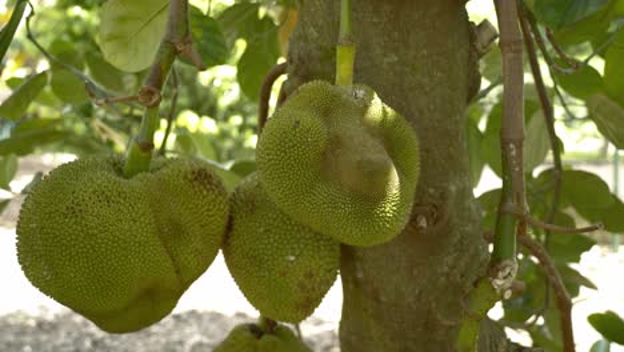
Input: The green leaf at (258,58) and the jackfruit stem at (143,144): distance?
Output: 86.8 cm.
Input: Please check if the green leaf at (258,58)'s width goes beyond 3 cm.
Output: Yes.
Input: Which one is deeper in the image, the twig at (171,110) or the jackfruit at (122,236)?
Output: The twig.
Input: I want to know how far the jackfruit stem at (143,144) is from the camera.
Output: 164.9 cm.
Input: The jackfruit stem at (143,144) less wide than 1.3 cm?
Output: No.
